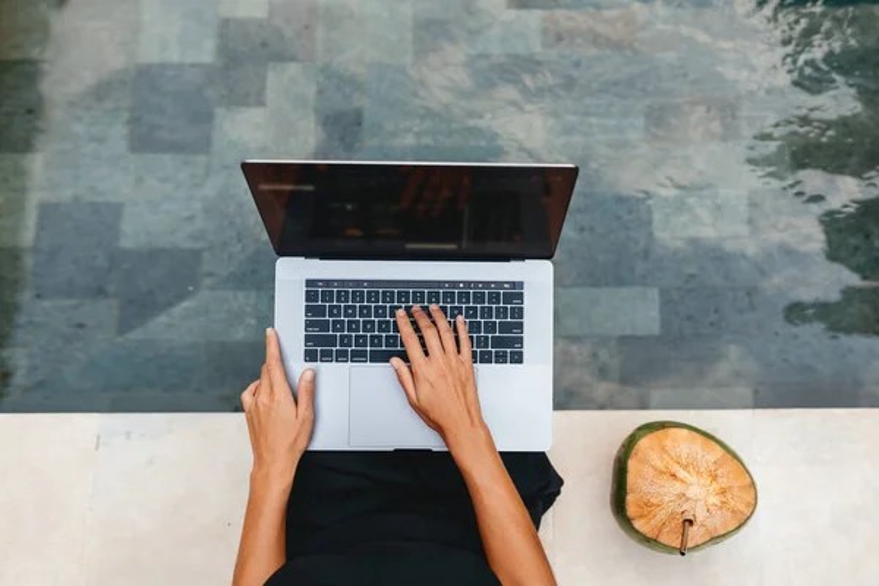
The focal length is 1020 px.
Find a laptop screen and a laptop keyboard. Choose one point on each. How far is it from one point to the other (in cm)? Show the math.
Laptop screen: pixel (409, 208), depth ≈ 117.8 cm
Laptop keyboard: pixel (378, 331), depth ≈ 125.0 cm
Gap in the image plane ≈ 15.1 cm
Depth gap = 125.0 − 117.8 = 7.2 cm
Straight-line distance = √(gap in the image plane² + depth gap²) = √(15.1² + 7.2²) = 16.7 cm
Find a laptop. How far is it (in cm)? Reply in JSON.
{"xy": [415, 264], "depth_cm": 124.8}
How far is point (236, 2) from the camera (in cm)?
150.3
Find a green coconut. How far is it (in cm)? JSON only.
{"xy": [680, 488], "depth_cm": 122.1}
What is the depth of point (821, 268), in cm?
147.7
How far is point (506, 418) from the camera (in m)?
1.258
